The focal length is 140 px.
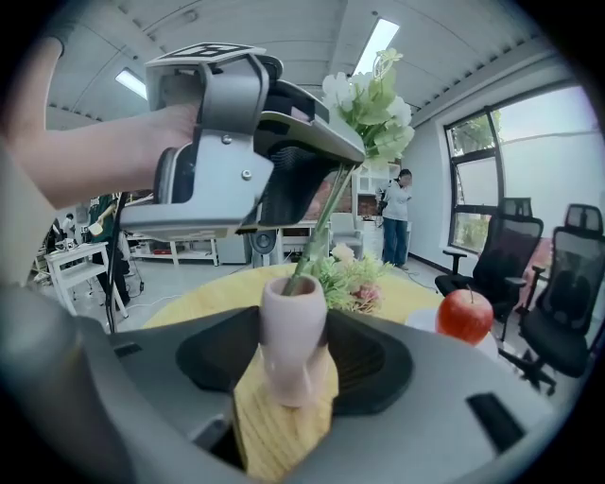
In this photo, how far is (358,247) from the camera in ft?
7.728

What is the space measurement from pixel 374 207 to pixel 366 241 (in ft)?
3.139

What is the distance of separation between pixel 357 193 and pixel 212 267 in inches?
117.32

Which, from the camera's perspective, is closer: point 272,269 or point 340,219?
point 272,269

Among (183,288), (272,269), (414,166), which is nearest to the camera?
(272,269)

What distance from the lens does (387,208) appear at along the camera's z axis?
1988 millimetres

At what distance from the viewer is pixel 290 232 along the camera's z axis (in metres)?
2.742

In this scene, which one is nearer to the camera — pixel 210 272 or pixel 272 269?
pixel 272 269

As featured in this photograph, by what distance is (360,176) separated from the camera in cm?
237.0

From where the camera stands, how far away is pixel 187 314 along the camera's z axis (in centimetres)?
23.8

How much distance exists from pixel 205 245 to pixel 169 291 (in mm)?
1486

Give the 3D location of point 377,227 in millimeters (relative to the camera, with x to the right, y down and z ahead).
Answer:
(1333, -228, 2163)

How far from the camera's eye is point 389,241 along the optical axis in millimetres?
2037

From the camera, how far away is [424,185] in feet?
6.502

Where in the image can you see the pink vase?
(292, 327)

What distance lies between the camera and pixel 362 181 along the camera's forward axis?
2.387 meters

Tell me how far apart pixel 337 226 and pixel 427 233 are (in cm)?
169.3

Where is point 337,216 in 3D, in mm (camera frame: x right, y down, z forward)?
(729, -439, 2513)
